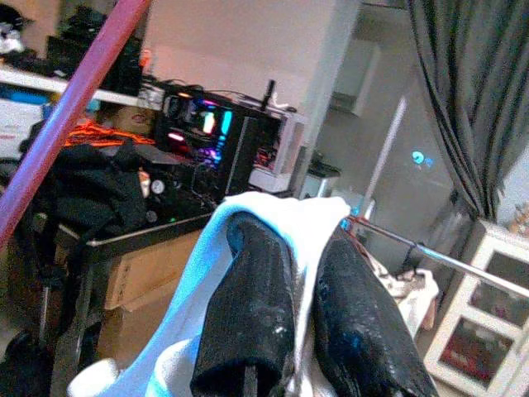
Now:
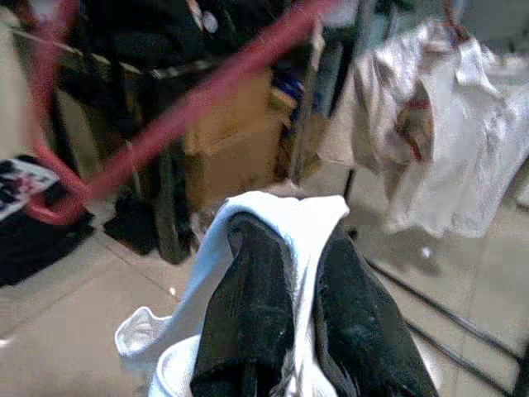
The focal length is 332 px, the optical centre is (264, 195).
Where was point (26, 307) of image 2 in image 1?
out of view
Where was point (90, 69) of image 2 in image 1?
[25, 223]
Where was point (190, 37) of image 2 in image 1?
[133, 213]
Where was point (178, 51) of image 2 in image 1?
[119, 224]
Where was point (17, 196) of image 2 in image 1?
out of view
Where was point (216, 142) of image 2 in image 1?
[140, 297]
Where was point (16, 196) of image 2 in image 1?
out of view
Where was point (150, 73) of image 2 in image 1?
[87, 243]
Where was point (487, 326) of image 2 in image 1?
out of view
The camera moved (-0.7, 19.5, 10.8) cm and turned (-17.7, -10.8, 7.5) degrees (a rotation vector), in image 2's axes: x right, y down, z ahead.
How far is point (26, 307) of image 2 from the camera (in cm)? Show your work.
Match in image 1: out of view, so can't triangulate
Depth ≈ 100.3 cm
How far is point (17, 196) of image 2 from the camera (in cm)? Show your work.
Match in image 1: out of view, so can't triangulate
Depth ≈ 113.0 cm
